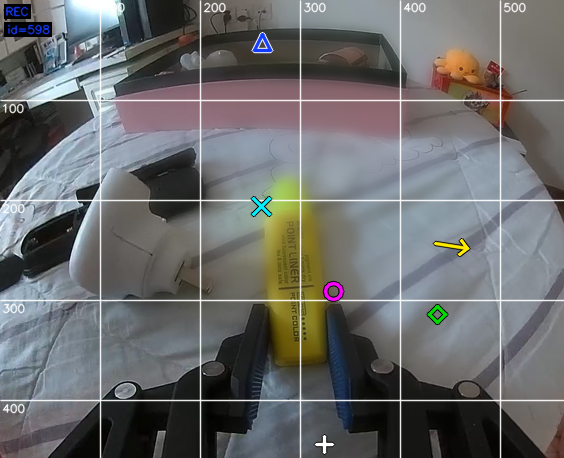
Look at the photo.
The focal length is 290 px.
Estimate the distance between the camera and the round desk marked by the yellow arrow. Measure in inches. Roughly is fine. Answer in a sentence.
That's 5 inches.
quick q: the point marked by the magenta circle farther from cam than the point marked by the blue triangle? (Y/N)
N
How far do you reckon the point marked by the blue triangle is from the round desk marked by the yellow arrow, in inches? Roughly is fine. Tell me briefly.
~16 inches
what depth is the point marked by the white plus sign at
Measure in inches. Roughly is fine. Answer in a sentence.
That's 3 inches.
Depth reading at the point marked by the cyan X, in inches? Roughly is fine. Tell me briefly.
Looks like 7 inches.
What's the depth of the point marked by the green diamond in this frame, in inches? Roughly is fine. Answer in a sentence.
I'd estimate 4 inches.
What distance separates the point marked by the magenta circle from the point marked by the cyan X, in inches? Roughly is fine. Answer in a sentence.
I'd say 3 inches.
